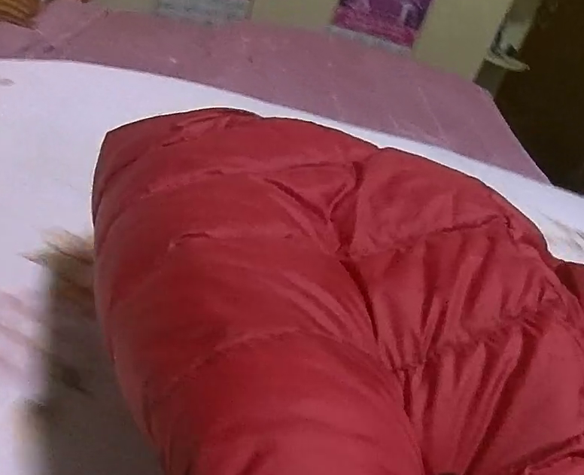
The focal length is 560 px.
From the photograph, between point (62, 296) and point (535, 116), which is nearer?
point (62, 296)

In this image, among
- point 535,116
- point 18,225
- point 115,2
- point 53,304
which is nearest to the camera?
point 53,304

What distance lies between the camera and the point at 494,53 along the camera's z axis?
2589mm

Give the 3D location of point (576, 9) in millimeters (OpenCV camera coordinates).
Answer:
(1497, -1332, 2629)

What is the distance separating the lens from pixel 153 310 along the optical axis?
0.147m

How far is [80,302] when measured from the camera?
30.3cm

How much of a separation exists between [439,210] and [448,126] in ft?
4.581

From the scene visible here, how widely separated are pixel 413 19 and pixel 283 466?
2.480m

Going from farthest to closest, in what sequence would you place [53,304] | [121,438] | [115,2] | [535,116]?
1. [535,116]
2. [115,2]
3. [53,304]
4. [121,438]

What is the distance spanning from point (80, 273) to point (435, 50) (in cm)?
237.1

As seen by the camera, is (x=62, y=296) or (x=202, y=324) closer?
(x=202, y=324)

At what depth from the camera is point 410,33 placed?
2.346 meters

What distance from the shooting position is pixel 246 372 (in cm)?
12.5

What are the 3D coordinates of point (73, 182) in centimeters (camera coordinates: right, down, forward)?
(-16.2, -4.6, 39.7)

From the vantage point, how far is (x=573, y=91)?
2.923 meters

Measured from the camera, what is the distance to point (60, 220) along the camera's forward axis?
14.12 inches

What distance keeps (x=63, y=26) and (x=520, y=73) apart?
235.5 cm

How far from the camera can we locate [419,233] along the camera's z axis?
19.6 centimetres

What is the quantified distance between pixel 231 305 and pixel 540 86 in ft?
10.597

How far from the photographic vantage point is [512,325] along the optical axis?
16.9 centimetres

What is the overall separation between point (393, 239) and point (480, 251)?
1.21 inches

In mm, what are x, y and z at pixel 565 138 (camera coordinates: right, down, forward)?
(1625, -663, 3103)

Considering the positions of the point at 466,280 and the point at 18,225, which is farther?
the point at 18,225
